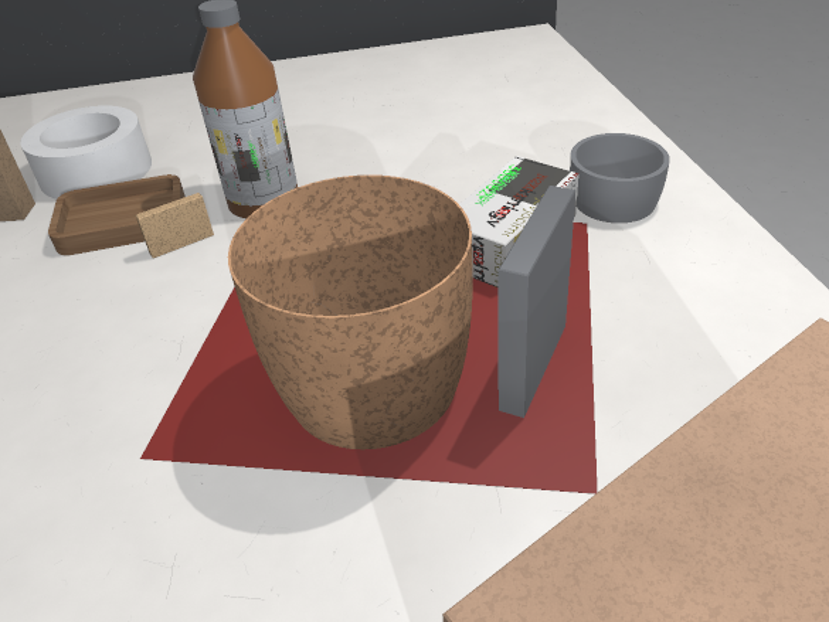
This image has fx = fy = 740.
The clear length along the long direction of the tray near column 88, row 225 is 99 millimeters.
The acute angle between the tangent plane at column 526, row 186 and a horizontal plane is 0°.
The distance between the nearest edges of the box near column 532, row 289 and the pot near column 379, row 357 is 19 millimeters.
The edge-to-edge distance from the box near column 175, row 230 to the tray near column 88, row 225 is 15 millimeters.
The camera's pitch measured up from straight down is 49°.
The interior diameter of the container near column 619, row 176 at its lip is 77 millimeters.
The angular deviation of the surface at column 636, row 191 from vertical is 3°.
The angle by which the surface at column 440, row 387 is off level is 81°.
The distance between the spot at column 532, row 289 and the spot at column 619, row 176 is 322 millimeters.
